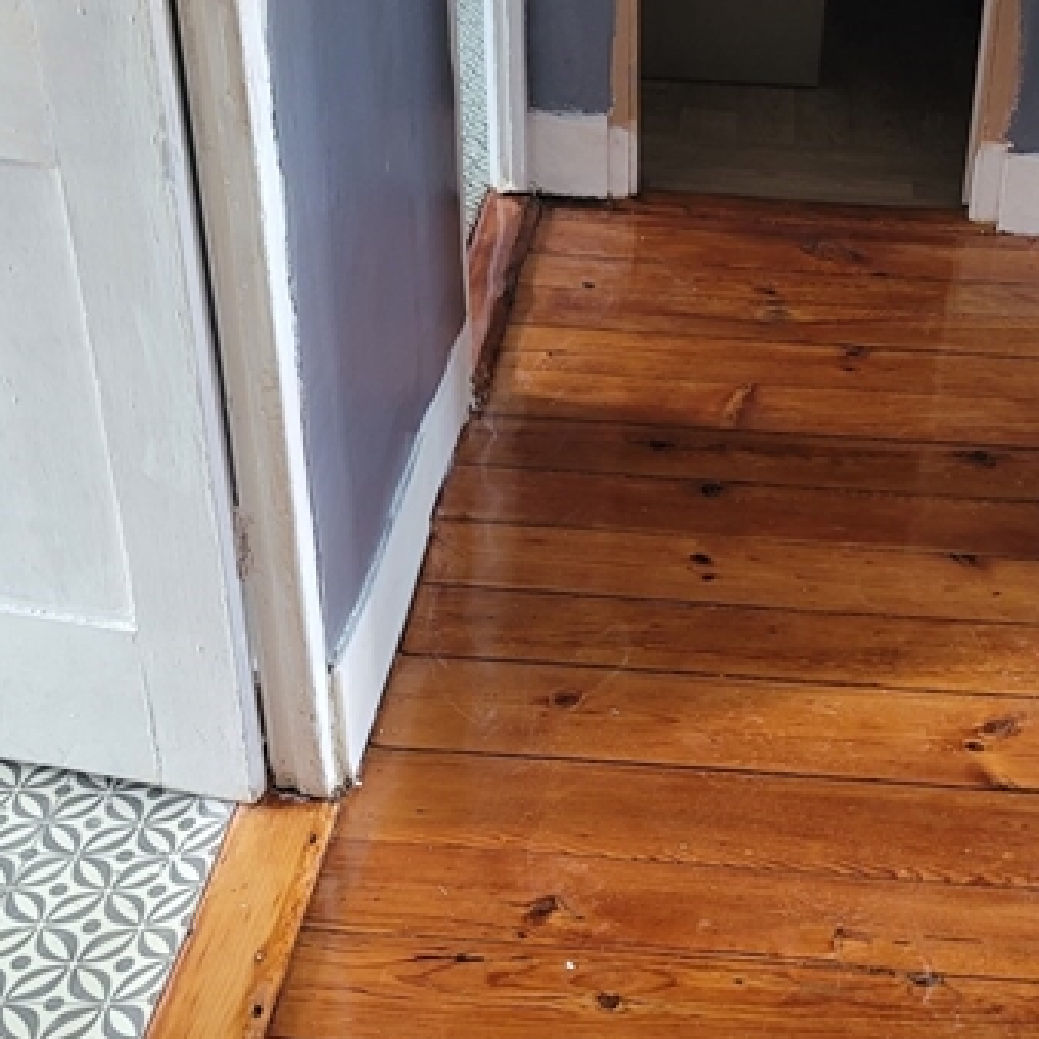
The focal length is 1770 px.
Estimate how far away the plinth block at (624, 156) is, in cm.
345.5
